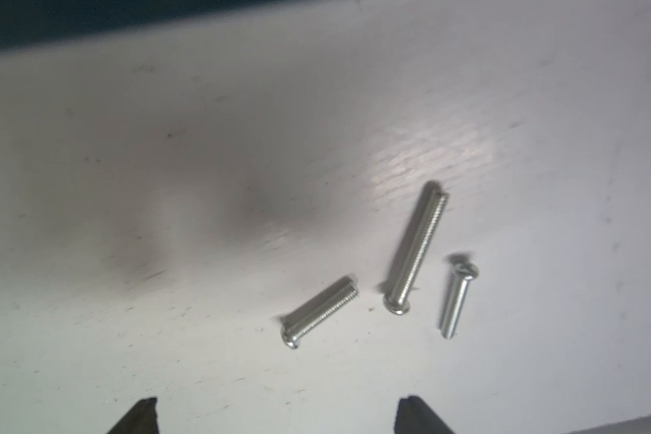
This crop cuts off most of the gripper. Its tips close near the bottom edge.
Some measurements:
From the viewpoint of this photo, the short screw located at (x=462, y=269) is eleven centimetres away.
Before approaching the short screw located at (x=462, y=269), the arm must first move six centimetres right and two centimetres up.
